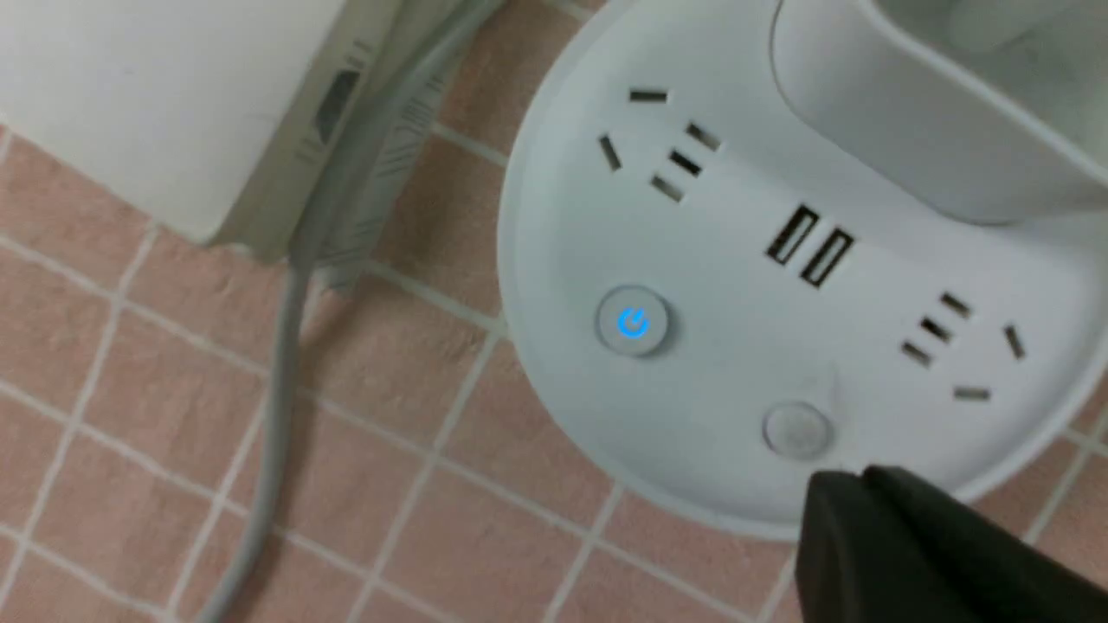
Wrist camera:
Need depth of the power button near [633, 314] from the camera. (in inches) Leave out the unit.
6.6
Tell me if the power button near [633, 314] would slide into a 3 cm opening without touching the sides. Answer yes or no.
Yes.
